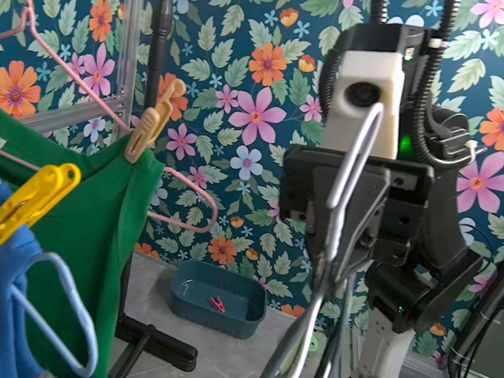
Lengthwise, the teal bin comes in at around 26.2 cm.
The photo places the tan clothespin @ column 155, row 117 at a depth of 27.6 cm.
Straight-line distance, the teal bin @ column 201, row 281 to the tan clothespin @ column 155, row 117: 80.2 cm.
